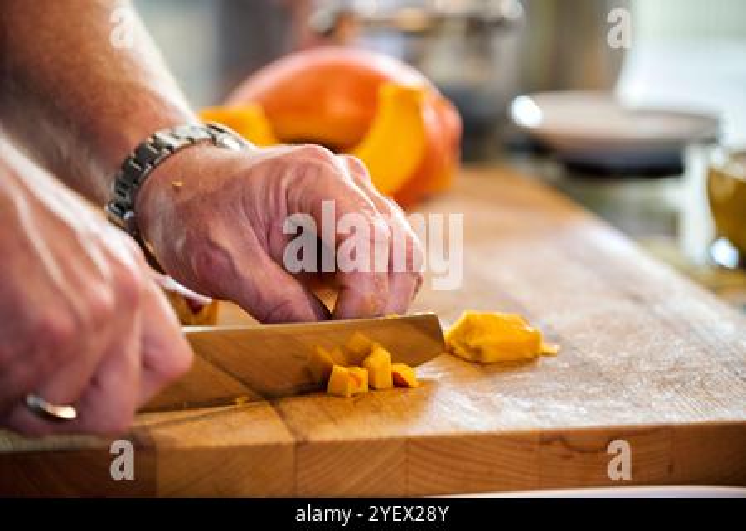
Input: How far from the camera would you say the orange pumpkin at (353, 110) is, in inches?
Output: 59.0 inches or so.
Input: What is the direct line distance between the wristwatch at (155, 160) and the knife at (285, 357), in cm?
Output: Somewhere around 16.5 centimetres.
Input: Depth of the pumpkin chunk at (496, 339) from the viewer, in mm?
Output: Roughly 1069 millimetres.
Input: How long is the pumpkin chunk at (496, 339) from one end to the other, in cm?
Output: 6.1 centimetres or so.
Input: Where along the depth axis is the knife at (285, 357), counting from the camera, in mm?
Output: I'd estimate 996 millimetres.
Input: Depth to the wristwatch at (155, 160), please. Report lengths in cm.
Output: Its depth is about 109.6 centimetres.
